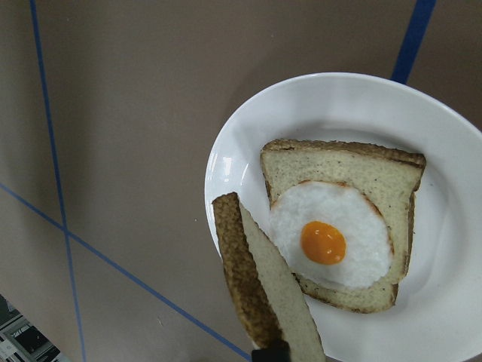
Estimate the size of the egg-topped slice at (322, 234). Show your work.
Physical span ≈ 8.8 cm
Edges: (270, 234), (388, 234)
Span in the image = 388 − 270 = 118 px
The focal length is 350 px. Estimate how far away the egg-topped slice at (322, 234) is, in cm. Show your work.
Distance = focal length × physical span / span in the image = 350 × 8.8 / 118 = 26.1 cm
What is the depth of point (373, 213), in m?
0.230
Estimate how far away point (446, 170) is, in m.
0.201
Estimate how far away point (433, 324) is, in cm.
23.9
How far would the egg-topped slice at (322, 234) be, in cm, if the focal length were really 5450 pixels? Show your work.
Distance = focal length × physical span / span in the image = 5450 × 8.8 / 118 = 406.4 cm
